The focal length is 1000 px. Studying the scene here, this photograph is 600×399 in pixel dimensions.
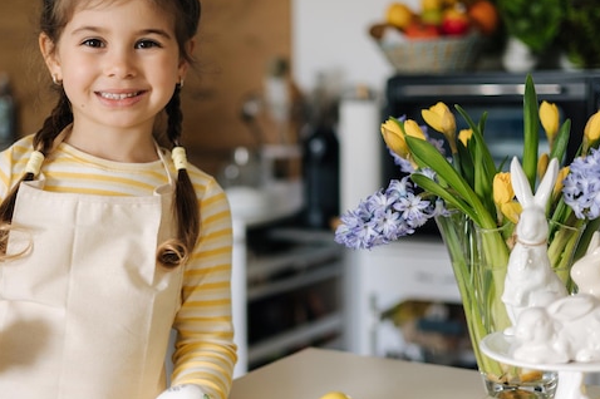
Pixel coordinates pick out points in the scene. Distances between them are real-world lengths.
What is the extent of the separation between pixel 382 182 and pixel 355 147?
0.39ft

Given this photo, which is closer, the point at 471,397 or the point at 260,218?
the point at 471,397

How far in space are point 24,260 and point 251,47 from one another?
2219 mm

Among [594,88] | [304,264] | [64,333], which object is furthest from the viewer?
[304,264]

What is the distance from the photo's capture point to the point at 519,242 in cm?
102

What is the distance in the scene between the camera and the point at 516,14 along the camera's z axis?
2.64 m

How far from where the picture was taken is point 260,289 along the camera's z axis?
106 inches

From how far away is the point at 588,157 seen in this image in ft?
3.33

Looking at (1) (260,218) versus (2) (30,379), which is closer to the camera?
(2) (30,379)

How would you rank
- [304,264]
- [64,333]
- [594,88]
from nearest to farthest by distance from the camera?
[64,333] < [594,88] < [304,264]

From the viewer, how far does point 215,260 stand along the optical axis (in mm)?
1226

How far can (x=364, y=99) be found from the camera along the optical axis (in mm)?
2725

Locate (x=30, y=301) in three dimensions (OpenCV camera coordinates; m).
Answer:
(-0.30, 0.12, 1.12)

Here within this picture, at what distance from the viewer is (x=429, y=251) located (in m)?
2.54

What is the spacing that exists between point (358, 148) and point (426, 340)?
21.8 inches

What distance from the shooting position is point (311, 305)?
294 cm

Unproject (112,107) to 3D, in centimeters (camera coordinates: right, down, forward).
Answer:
(-22, -11, 116)

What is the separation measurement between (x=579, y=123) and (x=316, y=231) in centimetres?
79

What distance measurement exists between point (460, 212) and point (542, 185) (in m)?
0.17

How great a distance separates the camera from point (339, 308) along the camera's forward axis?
302 centimetres

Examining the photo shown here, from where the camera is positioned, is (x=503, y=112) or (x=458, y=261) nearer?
(x=458, y=261)

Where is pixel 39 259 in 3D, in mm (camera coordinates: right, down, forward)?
(-293, 67, 1114)

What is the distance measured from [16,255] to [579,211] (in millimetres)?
616
